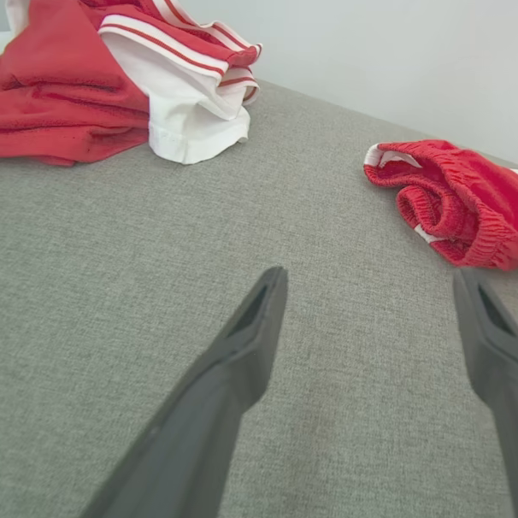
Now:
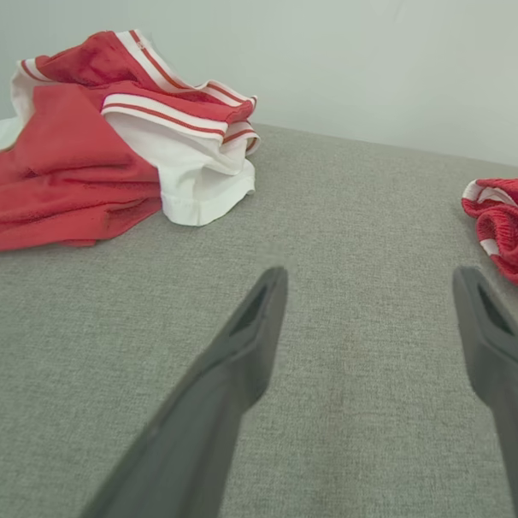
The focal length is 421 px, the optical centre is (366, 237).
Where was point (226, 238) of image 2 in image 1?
[211, 181]
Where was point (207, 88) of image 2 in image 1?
[211, 28]
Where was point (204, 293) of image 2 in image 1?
[181, 230]
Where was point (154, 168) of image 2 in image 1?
[145, 96]
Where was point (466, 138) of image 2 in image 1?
[467, 129]
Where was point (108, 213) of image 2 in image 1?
[91, 136]
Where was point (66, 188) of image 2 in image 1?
[49, 103]
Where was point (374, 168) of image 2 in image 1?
[373, 139]
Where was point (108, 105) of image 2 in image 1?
[106, 25]
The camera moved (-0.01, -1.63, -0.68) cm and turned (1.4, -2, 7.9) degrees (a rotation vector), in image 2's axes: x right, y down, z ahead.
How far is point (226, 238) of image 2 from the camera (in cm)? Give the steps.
Same point in image 1: (211, 181)
Lens distortion: small
Corrected for the turn = (211, 181) rotated by (-1.4, 2, -7.9) degrees = (222, 213)
Shift in y = 213 - 238 = -25 px
Pixels from centre = 213 - 237 = -24 px
Depth = (focal length × move down - pixels from centre × move ahead) / shift = (421 × (-1.63) - (-24) × (-0.68)) / (-25) = (-686.23 - 16.32) / (-25) = -702.55 / (-25) = 28.1 cm
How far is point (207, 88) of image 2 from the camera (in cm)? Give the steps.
Same point in image 1: (211, 28)
Lens distortion: small
Corrected for the turn = (211, 28) rotated by (-1.4, 2, -7.9) degrees = (203, 65)
Shift in y = 65 - 88 = -23 px
Pixels from centre = 65 - 237 = -172 px
Depth = (focal length × move down - pixels from centre × move ahead) / shift = (421 × (-1.63) - (-172) × (-0.68)) / (-23) = (-686.23 - 116.96) / (-23) = -803.19 / (-23) = 34.9 cm
